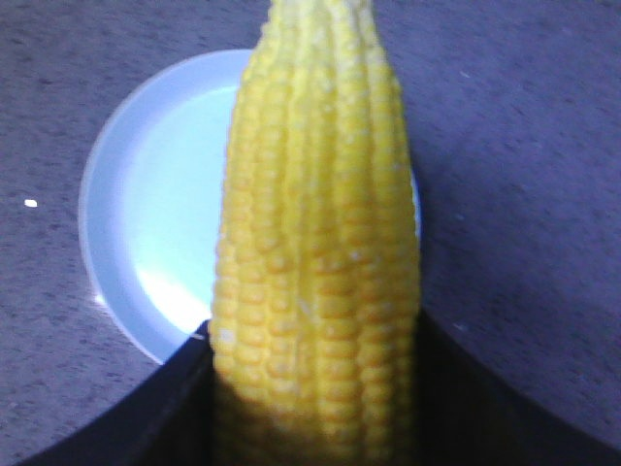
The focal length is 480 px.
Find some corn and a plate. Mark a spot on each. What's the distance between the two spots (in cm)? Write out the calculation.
Corn: at (315, 288), depth ≈ 8.5 cm
Plate: at (151, 182), depth ≈ 28.6 cm
Offset in the image plane ≈ 10.1 cm
Depth offset = 28.6 − 8.5 = 20.1 cm
Distance = √(offset in the image plane² + depth offset²) = √(10.1² + 20.1²) = 22.5 cm
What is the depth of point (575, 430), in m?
0.068
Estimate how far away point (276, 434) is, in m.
0.082
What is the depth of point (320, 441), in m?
0.081
